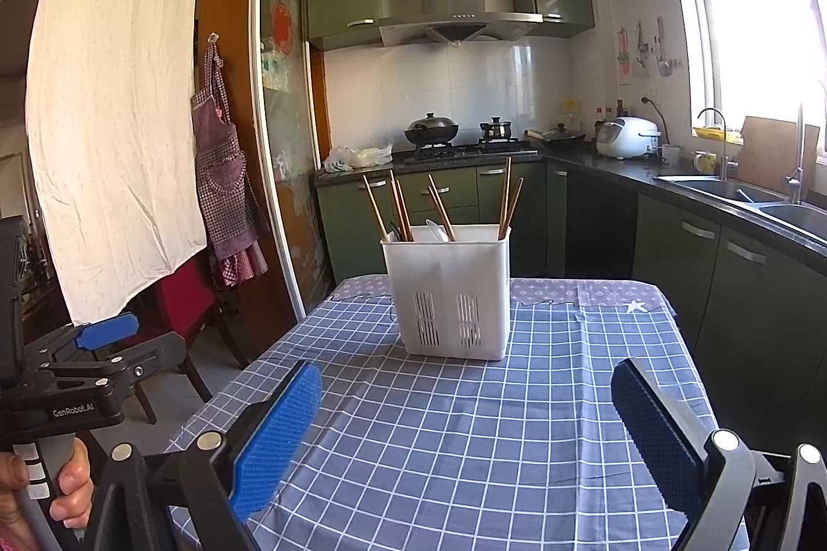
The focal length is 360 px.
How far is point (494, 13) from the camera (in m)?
1.632
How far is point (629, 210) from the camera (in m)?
1.181
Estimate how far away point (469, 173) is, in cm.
189.5
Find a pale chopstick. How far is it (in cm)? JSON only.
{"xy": [501, 233], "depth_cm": 41.1}
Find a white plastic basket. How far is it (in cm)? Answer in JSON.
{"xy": [450, 291], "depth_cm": 40.6}
